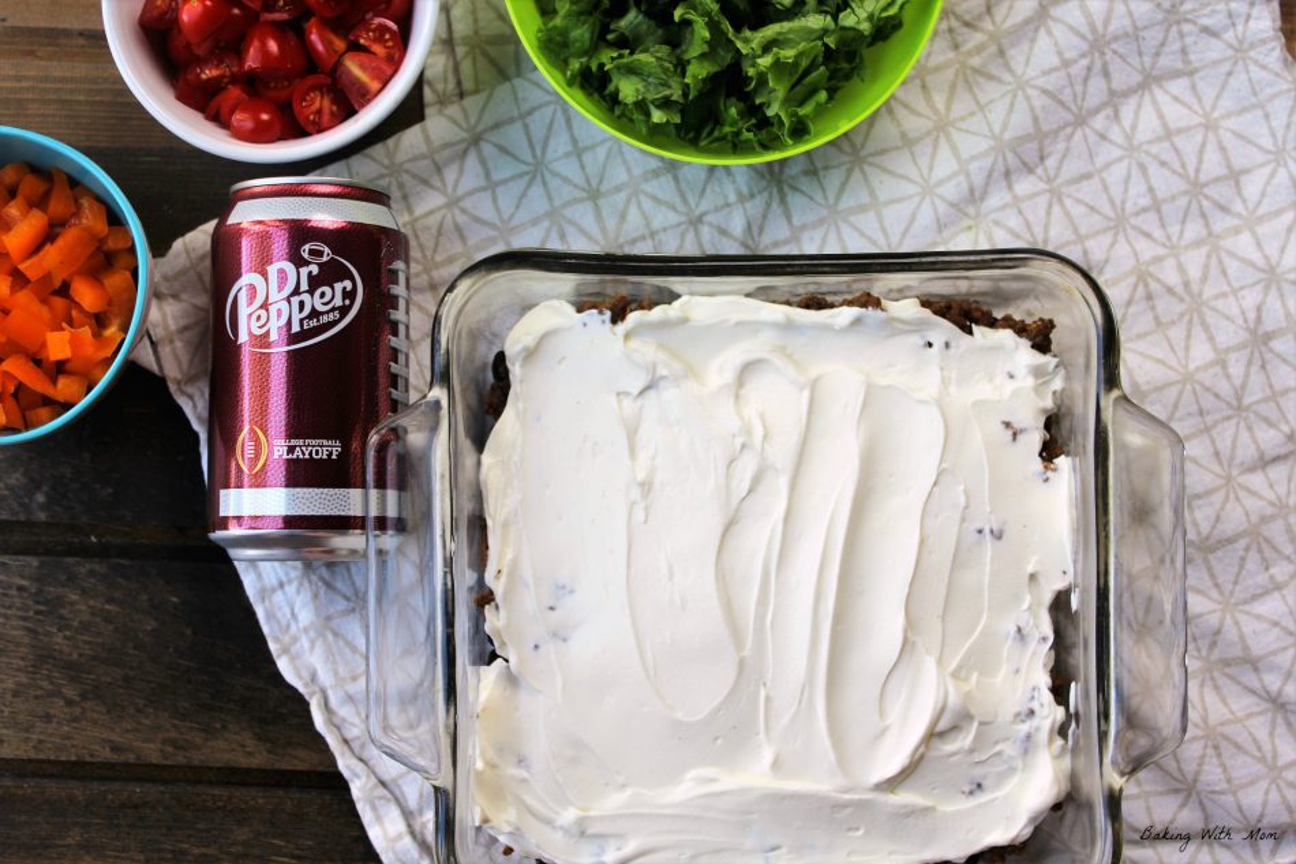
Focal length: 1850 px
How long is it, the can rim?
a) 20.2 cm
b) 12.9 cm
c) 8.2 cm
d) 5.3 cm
d
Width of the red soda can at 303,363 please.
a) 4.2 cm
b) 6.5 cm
b
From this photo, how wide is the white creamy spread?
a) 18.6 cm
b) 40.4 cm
a
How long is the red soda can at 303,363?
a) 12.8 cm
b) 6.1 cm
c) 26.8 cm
a
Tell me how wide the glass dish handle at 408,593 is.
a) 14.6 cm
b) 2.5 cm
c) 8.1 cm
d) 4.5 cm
b
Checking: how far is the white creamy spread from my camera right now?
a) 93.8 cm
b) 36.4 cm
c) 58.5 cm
c
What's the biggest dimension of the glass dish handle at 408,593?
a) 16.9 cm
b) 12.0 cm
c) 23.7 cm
b
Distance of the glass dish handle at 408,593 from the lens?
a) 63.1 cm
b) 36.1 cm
a
